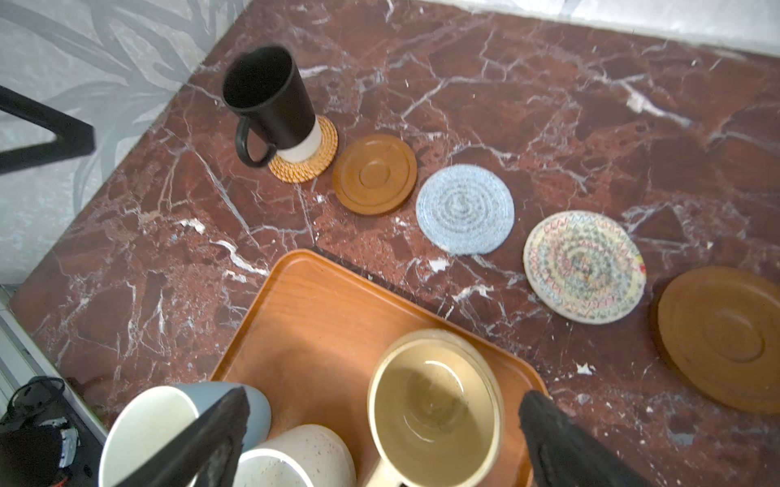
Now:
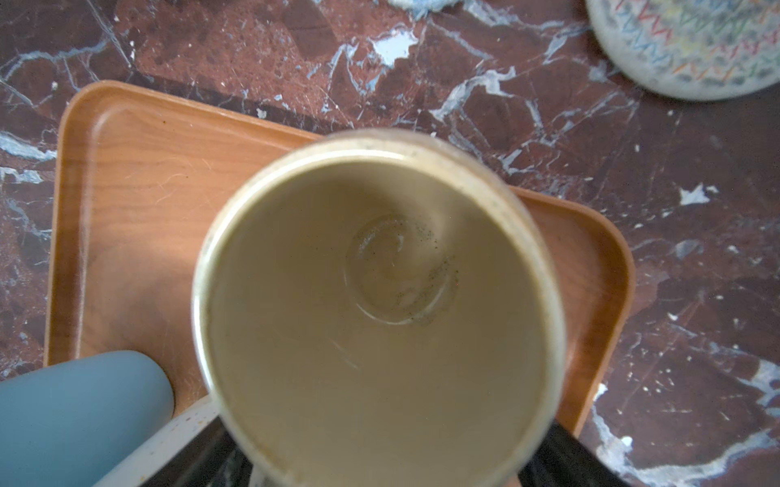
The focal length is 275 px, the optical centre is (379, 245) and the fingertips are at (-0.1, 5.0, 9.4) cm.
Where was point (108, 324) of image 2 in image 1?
[248, 369]
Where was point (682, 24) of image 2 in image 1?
[565, 287]
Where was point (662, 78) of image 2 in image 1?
[558, 308]
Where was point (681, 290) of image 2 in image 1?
[583, 424]
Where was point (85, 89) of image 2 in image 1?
[295, 250]
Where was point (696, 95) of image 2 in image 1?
[575, 319]
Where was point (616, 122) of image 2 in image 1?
[541, 322]
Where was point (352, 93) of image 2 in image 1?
[416, 279]
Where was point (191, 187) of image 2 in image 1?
[325, 303]
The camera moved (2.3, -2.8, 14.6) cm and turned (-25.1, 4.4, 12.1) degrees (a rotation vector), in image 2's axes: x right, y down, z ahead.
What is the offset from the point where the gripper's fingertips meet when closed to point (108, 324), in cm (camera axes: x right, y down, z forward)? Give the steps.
Same point in image 1: (248, 369)
Lens distortion: small
With the camera's turn undone = (248, 369) rotated by (25.1, -4.4, -12.1) degrees = (252, 268)
Parallax in x = 252 - 108 = 144 px
Pixels from centre = 252 - 379 = -127 px
Depth = (focal length * move right - pixels from centre * move ahead) / parallax = (275 * 2.3 - (-127) * 14.6) / 144 = (632.5 - (-1854.2)) / 144 = 2486.7 / 144 = 17.3 cm
Right of the camera ~ -17.1 cm
Down from the camera ~ 4.7 cm
Offset = (right, down, depth) - fingertips = (-17.1, 4.7, 17.3) - (-0.1, 5.0, 9.4) = (-17.0, -0.3, 7.9) cm
Between the fingers? no
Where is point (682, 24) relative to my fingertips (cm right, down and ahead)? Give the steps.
Same point in image 1: (565, 287)
Lens distortion: small
With the camera's turn undone = (565, 287) rotated by (25.1, -4.4, -12.1) degrees = (537, 126)
Parallax in x = 537 - 682 = -145 px
Pixels from centre = 537 - 379 = 158 px
Depth = (focal length * move right - pixels from centre * move ahead) / parallax = (275 * 2.3 - 158 * 14.6) / (-145) = (632.5 - 2306.8) / (-145) = -1674.3 / (-145) = 11.5 cm
Right of the camera ~ 12.7 cm
Down from the camera ~ -8.6 cm
Offset = (right, down, depth) - fingertips = (12.7, -8.6, 11.5) - (-0.1, 5.0, 9.4) = (12.8, -13.6, 2.1) cm
Between the fingers? no
